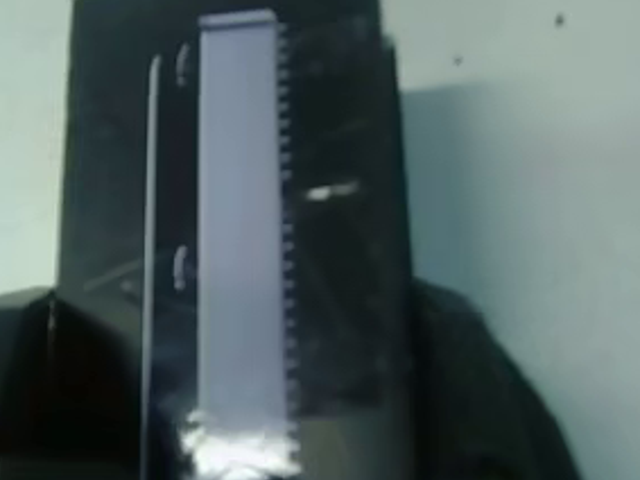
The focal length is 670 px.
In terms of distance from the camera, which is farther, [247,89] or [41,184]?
[41,184]

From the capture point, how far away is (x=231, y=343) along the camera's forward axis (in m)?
0.094

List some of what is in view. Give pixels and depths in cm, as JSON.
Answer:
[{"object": "lid", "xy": [238, 193], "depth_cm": 10.4}]

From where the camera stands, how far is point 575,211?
150mm

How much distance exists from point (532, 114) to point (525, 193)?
0.017 m

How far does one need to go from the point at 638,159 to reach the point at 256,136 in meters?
0.086

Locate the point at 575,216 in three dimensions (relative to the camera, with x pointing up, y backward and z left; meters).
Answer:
(0.004, -0.150, -0.052)

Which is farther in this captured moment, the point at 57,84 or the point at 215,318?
the point at 57,84

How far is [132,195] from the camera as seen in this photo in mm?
106

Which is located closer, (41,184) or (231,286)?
(231,286)

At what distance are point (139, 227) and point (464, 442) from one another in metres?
0.059

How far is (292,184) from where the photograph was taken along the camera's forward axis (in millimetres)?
103

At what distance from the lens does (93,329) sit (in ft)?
0.320

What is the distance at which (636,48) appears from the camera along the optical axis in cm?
15.6

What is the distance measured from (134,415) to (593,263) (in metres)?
0.101

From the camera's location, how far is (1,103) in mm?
186

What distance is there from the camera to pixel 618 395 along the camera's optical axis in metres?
0.139

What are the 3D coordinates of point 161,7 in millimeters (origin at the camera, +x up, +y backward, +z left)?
(39, -120, 27)
